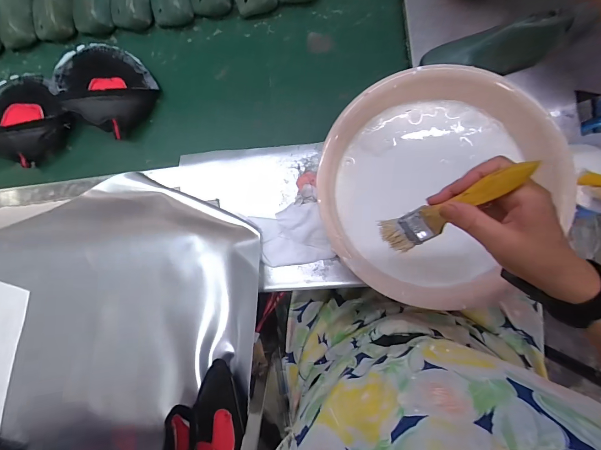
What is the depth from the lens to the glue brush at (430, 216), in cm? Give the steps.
Edge pixels: (381, 235), (539, 166)
Physical size across the line of sight ~ 16.4 cm
Apparent size = sqrt((539 - 381)**2 + (235 - 166)**2) = 172 px
Focal length ~ 310 px
Distance = focal length * physical size / apparent size = 310 * 16.4 / 172 = 29.6 cm
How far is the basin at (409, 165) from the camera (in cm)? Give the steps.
Edge pixels: (316, 188), (575, 188)
Physical size across the line of sight ~ 36.8 cm
Apparent size = 575 - 316 = 259 px
Distance = focal length * physical size / apparent size = 310 * 36.8 / 259 = 44.0 cm
